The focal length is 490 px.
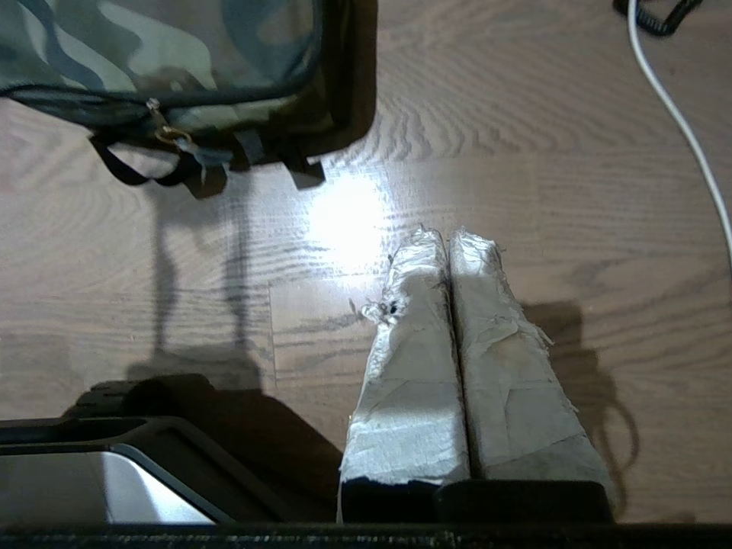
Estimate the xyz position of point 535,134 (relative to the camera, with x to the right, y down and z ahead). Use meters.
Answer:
(0.196, -0.162, 0.554)

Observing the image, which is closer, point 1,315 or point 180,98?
point 180,98

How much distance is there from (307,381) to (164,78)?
0.35 meters

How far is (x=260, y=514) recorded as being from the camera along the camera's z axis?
15.42 inches

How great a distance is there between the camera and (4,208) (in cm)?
64.0

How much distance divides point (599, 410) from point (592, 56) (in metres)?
0.41

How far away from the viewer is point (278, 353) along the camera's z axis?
23.48 inches

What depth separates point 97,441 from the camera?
363 millimetres

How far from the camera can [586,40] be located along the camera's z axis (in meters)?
0.54

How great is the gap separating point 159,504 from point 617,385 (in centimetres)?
48.0

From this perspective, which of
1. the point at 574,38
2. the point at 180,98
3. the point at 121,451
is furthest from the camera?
the point at 574,38

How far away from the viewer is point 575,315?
1.811 ft

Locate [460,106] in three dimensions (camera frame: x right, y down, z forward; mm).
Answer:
(110, -196, 565)

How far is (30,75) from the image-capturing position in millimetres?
449

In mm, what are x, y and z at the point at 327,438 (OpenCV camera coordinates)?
(-45, 197, 593)

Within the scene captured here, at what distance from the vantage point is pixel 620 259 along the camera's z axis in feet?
1.78

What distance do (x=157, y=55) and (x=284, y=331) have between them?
0.31 meters

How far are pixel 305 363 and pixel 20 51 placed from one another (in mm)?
404

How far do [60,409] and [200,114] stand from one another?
16.80 inches

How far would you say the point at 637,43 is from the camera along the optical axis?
0.53 meters

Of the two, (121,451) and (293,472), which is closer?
(121,451)

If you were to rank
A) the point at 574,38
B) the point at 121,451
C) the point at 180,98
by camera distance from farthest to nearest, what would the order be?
the point at 574,38 > the point at 180,98 > the point at 121,451
